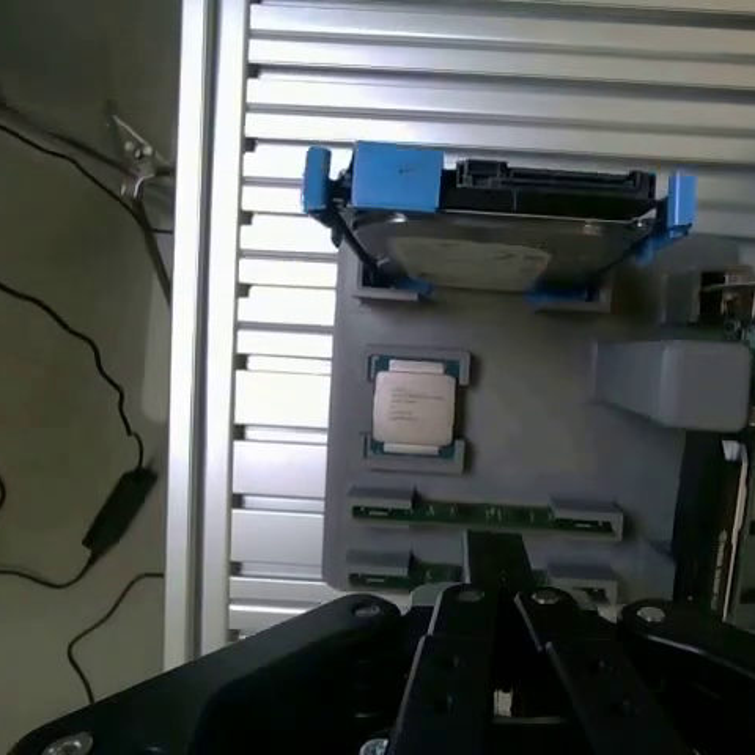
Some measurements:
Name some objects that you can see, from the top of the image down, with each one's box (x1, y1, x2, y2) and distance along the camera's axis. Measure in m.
1. metal clamp: [109, 104, 171, 200]; 0.855 m
2. black cable adapter: [82, 467, 157, 562]; 1.231 m
3. green expansion card: [352, 502, 621, 538]; 0.334 m
4. green expansion card: [349, 558, 609, 606]; 0.339 m

